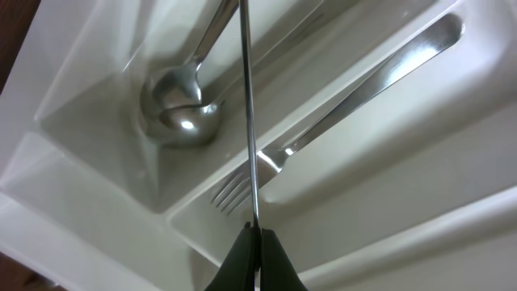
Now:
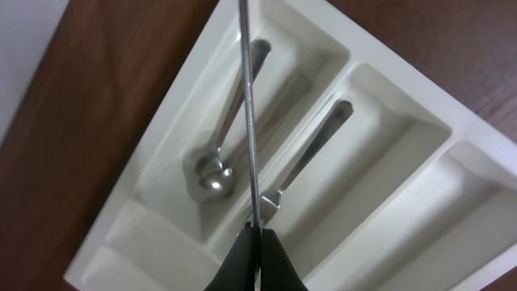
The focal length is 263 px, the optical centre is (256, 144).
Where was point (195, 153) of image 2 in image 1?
[155, 65]
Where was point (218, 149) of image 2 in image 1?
[197, 66]
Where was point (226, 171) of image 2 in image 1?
[207, 108]
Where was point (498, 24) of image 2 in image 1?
out of view
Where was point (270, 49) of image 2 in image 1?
out of view
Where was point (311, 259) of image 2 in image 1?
[316, 249]
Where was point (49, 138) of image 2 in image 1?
out of view
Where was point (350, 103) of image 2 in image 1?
[461, 22]
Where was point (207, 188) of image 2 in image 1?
[172, 127]
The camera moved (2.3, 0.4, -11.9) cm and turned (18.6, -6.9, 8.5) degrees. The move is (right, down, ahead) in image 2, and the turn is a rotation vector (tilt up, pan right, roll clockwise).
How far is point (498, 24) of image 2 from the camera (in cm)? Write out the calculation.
Match in image 1: out of view, so can't triangulate
Depth: about 21.9 cm
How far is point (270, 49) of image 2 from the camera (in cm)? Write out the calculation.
Match in image 1: out of view, so can't triangulate
Depth: about 25.7 cm
